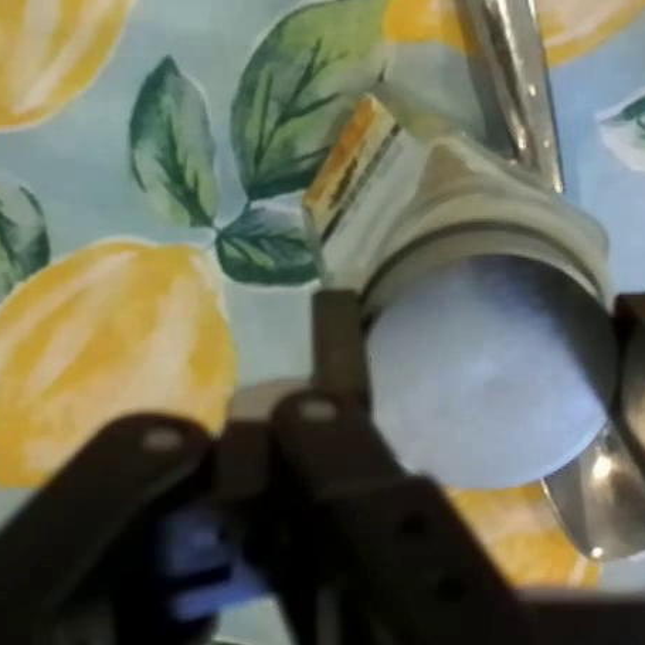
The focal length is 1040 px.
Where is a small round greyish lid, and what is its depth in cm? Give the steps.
Pixel: (494, 349)
Edges: (482, 255), (504, 486)
Size in the image = √((504 - 482)² + (486 - 255)²) = 232 px
Real size ≈ 4.0 cm
Distance from the camera = focal length × real size / size in the image = 1040 × 4.0 / 232 = 17.9 cm
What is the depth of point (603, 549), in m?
0.280
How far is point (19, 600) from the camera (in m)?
0.093
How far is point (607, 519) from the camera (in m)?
0.278
